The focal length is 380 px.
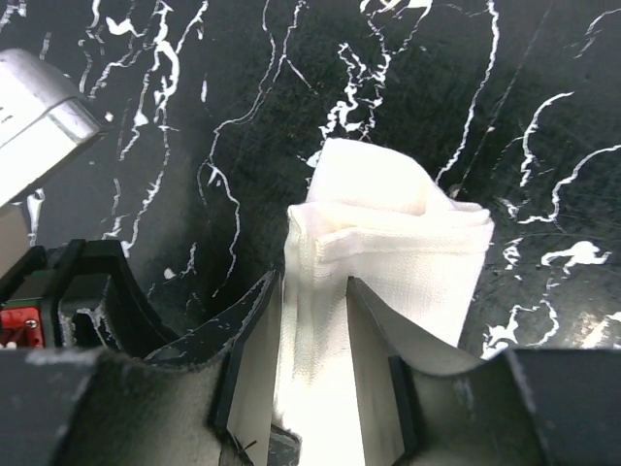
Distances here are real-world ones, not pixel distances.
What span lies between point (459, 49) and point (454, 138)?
3.7cm

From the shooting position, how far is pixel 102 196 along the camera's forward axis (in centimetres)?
20.8

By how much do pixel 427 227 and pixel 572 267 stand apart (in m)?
0.065

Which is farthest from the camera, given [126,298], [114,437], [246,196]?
[246,196]

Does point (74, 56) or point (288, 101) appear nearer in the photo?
point (288, 101)

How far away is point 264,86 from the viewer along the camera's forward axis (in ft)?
0.592

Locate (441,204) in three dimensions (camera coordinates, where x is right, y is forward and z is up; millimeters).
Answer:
(49, 148, 13)

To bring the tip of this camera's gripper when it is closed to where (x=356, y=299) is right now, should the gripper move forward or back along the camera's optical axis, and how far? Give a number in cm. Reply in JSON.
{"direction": "back", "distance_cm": 3.0}

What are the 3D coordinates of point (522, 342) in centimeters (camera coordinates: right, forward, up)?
(8.8, 16.0, -4.5)

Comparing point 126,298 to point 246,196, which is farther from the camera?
point 246,196

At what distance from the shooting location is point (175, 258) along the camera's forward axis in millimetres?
199

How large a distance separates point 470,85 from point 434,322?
0.100 meters

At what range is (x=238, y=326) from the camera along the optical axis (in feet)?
0.309

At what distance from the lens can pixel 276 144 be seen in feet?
0.594

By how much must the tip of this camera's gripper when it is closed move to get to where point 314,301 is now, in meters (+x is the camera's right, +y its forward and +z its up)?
(0.002, 0.001, -0.006)

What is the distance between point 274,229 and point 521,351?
155 mm

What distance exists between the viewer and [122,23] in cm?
19.7

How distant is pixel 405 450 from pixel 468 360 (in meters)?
0.020

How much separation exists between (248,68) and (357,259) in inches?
4.23

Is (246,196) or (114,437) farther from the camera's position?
(246,196)

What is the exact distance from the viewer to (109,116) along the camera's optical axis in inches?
8.00

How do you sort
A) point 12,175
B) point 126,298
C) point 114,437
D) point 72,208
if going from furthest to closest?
point 72,208, point 126,298, point 12,175, point 114,437

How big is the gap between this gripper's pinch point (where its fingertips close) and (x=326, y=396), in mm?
53

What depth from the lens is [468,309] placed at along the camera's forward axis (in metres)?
0.164

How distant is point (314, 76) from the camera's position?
0.174 meters

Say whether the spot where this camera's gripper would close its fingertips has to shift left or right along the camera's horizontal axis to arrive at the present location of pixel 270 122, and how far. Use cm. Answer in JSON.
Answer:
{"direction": "left", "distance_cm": 1.9}

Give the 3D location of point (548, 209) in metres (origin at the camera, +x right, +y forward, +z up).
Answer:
(0.096, 0.154, 0.011)
